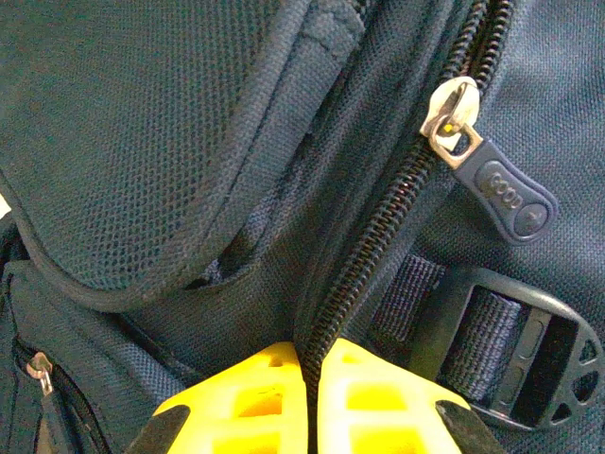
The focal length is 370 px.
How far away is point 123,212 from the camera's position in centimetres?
9.8

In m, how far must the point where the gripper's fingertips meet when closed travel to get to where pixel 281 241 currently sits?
0.03

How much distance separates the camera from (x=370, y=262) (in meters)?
0.09

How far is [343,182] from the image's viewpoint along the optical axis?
9.4cm

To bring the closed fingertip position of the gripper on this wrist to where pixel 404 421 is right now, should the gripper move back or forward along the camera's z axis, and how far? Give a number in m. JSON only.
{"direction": "back", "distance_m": 0.035}

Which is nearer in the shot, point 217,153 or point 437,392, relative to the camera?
point 437,392

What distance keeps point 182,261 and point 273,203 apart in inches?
1.05

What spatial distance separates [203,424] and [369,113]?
74 millimetres

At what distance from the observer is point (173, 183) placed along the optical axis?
0.09 meters

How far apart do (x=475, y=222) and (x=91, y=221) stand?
4.08 inches

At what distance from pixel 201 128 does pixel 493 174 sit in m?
0.07

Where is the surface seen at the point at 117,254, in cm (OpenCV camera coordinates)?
(-4.9, 0.7, 9.6)

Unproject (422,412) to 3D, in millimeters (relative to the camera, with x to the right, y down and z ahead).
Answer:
(19, 30, 60)

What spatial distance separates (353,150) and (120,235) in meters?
0.06

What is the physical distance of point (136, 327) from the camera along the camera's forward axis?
0.377 ft

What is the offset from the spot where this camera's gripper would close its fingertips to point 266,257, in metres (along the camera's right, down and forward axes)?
(-0.012, -0.026, 0.004)

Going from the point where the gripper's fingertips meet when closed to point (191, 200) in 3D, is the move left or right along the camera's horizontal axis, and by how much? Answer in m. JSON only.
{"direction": "left", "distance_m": 0.030}

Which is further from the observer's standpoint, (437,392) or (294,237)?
(294,237)

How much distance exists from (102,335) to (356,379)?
88 millimetres

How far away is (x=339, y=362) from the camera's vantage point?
79 mm

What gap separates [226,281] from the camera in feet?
0.33

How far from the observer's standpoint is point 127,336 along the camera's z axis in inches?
4.54

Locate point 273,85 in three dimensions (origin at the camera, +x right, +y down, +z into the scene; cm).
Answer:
(-0.7, -3.2, 8.3)

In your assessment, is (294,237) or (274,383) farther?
(294,237)

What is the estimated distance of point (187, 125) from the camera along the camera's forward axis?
0.09 meters
